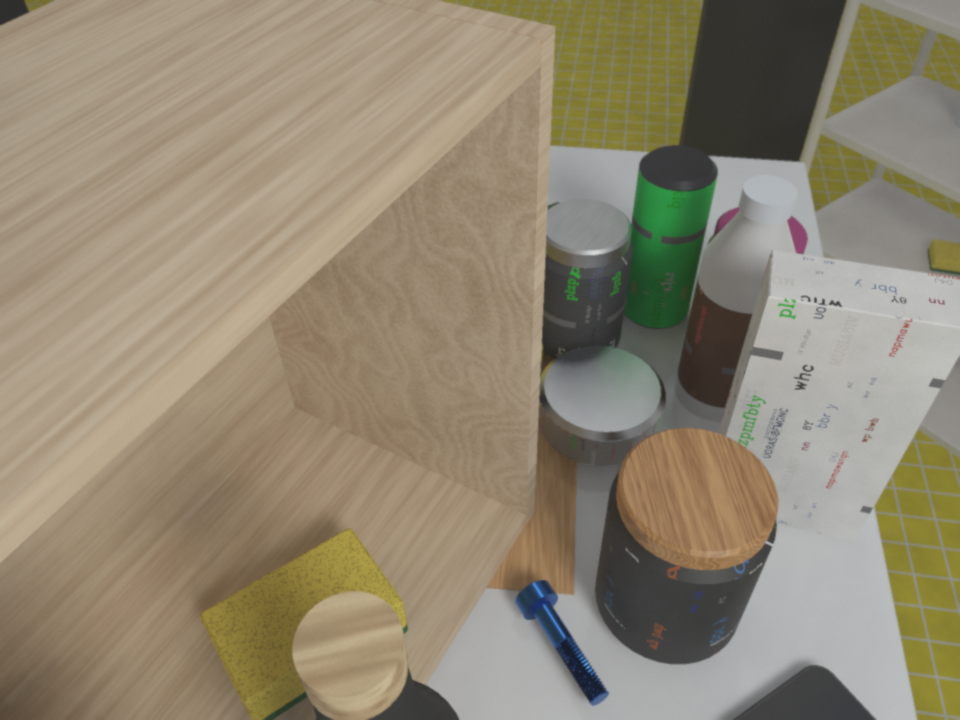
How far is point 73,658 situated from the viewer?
451mm

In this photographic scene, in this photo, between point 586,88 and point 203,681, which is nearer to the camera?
point 203,681

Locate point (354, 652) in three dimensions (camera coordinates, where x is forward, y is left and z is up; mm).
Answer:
(222, 34, -79)

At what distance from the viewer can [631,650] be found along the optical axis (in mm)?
453

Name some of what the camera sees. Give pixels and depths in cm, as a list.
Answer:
- can (668, 233): 56.8 cm
- jar (585, 275): 54.6 cm

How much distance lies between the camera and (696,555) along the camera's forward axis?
1.228 ft

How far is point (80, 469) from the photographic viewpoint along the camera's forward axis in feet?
0.562

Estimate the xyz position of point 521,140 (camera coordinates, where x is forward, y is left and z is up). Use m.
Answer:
(0.325, -0.016, 0.087)

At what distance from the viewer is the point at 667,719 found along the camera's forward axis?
17.04 inches

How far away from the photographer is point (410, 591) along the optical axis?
0.474m

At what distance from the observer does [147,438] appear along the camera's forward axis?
17.86 inches

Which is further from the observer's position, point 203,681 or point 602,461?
point 602,461

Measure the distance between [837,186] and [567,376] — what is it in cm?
180.3

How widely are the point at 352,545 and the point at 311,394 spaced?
127 mm

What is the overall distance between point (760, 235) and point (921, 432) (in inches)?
49.60

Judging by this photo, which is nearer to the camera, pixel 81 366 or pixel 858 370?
pixel 81 366

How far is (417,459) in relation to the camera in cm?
53.3

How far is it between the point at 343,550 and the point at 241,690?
0.288 ft
